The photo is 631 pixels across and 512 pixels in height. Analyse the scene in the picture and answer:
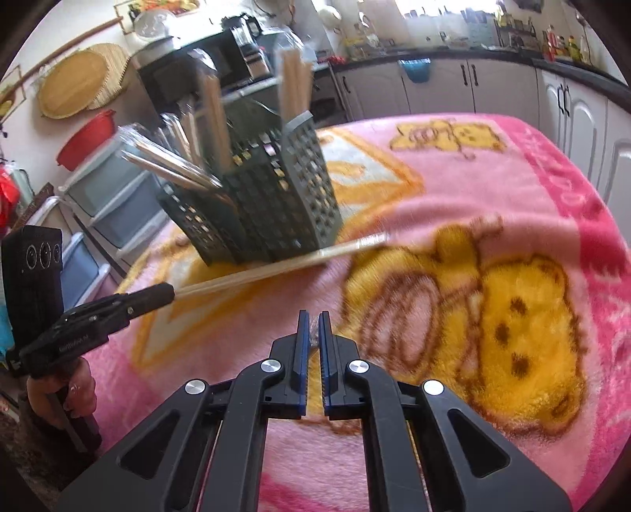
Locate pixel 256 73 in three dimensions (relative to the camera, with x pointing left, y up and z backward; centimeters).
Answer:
(26.7, 87.5, -86.9)

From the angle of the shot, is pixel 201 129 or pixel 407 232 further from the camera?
pixel 201 129

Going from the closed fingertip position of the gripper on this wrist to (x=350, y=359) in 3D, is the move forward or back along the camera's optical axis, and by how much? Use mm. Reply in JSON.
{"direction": "back", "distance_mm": 44}

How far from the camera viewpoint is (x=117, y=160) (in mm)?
547

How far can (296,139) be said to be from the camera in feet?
0.556

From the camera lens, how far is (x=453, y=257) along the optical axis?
0.561 feet

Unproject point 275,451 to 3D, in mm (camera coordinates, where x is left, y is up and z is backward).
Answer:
(24, -122, -117)

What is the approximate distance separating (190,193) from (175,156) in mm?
41

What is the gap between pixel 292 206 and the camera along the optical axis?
184mm

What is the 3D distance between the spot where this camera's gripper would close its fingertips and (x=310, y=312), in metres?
0.060

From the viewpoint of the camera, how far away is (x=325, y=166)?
217mm

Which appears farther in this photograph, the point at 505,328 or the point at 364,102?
the point at 364,102

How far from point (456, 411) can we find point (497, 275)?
0.466 feet

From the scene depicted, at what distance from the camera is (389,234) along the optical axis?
0.708 ft

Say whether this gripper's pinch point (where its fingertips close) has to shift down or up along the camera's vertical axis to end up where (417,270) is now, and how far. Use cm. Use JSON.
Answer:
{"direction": "up", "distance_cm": 2.8}

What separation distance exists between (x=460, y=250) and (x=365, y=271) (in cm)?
8.2

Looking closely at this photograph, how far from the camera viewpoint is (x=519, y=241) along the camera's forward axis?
0.485 ft

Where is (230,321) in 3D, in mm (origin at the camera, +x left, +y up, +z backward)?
(77, -58, -211)

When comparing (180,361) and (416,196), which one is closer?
(180,361)

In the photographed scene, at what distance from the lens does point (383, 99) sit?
3.974 feet

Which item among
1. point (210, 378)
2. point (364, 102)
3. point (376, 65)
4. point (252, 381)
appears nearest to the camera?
point (252, 381)

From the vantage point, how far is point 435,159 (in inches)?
11.36

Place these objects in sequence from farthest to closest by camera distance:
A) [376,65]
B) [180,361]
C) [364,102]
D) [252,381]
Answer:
[364,102] → [376,65] → [180,361] → [252,381]

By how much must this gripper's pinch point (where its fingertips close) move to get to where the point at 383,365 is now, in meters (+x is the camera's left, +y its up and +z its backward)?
(-0.043, -0.031, -0.010)

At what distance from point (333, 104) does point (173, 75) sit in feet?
3.332

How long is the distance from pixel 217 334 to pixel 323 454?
142 millimetres

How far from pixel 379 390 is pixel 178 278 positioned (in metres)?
0.317
